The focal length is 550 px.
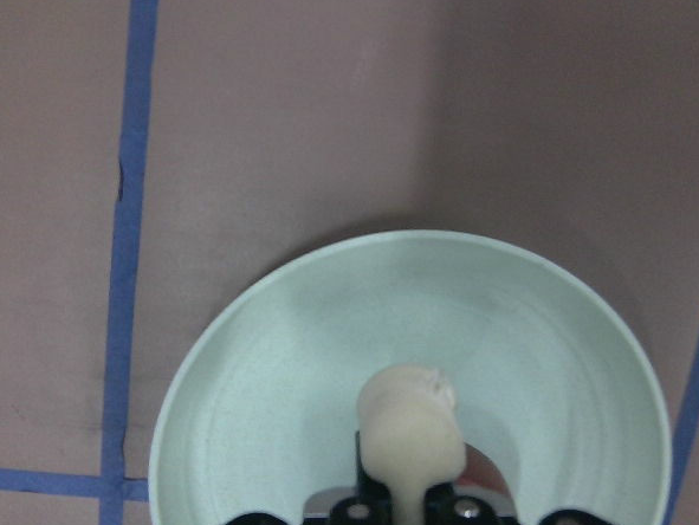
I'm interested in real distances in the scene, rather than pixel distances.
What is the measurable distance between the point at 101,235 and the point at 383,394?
5.12 inches

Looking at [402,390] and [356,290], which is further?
[356,290]

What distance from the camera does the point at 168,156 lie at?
8.28 inches

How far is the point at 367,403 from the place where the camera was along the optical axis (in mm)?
162

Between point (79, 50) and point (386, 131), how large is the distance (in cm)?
11.7

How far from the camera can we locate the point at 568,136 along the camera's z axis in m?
0.213

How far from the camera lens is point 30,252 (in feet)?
0.705

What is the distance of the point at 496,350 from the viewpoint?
0.222 m

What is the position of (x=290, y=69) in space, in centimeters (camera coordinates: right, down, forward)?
(-2.2, -7.3, 20.6)

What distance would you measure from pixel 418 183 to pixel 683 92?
0.357 feet

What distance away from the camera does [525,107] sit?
0.210 meters

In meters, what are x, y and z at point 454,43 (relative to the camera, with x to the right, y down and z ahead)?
(0.040, -0.082, 0.206)

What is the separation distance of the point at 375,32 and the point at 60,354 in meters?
0.177

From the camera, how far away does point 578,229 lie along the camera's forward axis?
21.9cm

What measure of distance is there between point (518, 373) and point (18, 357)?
0.668 ft

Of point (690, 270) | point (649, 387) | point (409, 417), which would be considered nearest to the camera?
point (409, 417)

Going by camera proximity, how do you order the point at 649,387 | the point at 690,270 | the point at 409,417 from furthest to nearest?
the point at 690,270 → the point at 649,387 → the point at 409,417

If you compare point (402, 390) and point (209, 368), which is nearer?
point (402, 390)

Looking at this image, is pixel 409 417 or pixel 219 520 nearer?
pixel 409 417

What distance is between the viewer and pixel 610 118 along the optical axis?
0.696 feet

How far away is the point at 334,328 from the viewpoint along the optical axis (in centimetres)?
21.8

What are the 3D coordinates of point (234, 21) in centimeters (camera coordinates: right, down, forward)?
(-4.2, -8.9, 20.3)

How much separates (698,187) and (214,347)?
0.654ft
